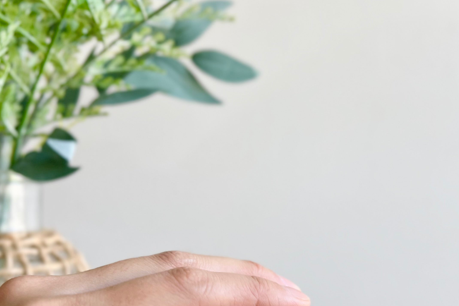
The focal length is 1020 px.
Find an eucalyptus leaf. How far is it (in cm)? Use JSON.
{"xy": [170, 81], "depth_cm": 56.1}
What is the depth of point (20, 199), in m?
0.544
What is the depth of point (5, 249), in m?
0.521
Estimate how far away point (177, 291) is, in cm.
37.8
